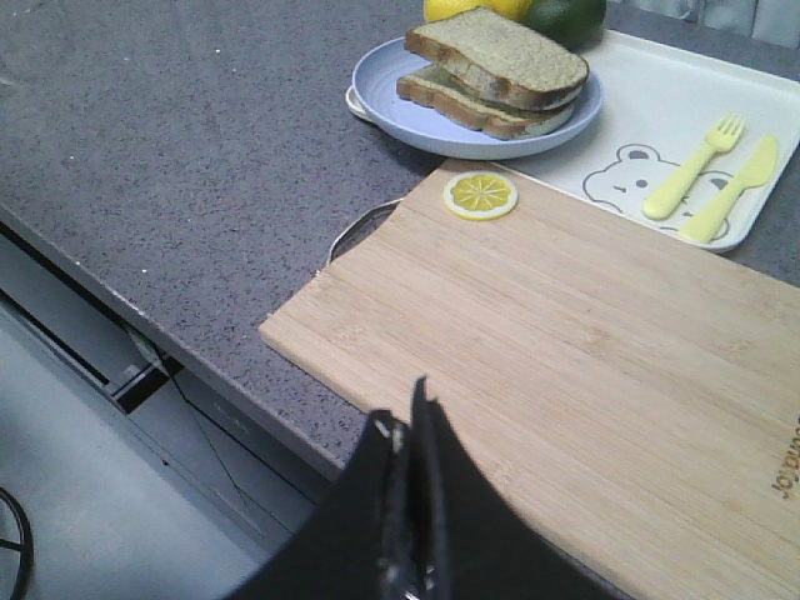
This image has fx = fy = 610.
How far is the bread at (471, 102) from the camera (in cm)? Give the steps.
True span ~ 15.3 cm
Opposite edges: (398, 83), (557, 126)
Apparent span = sqrt((557 - 398)**2 + (126 - 83)**2) = 165 px
Distance = focal length * true span / apparent span = 610 * 15.3 / 165 = 56.6 cm
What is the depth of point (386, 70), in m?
0.60
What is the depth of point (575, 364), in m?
0.38
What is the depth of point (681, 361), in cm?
37.7
